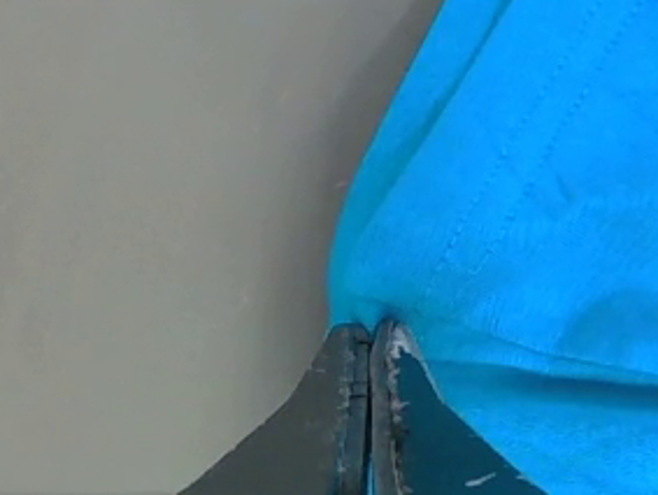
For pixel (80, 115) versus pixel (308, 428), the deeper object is pixel (80, 115).
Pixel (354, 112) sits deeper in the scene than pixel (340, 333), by four centimetres.
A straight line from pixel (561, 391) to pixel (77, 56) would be twelve centimetres long.
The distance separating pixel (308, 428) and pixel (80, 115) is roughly eleven centimetres.
